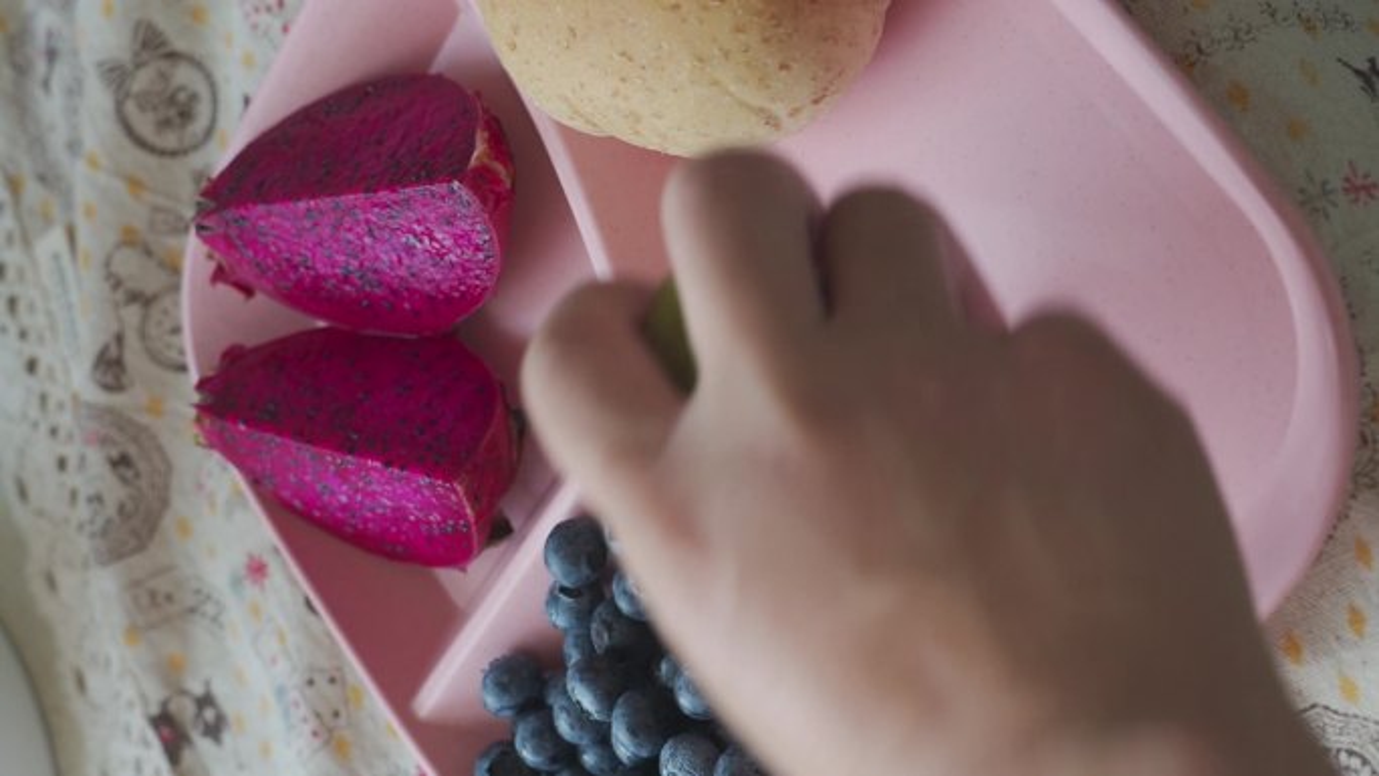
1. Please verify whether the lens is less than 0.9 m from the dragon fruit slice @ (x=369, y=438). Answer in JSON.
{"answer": true}
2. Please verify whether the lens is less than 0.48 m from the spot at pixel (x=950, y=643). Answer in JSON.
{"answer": true}
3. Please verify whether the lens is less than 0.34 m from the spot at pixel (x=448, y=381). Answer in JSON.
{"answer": false}
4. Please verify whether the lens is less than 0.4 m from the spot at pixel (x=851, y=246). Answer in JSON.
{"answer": true}
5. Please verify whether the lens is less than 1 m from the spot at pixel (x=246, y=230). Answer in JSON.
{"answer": true}
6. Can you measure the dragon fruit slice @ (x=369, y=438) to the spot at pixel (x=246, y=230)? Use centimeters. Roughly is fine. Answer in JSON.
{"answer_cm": 5}
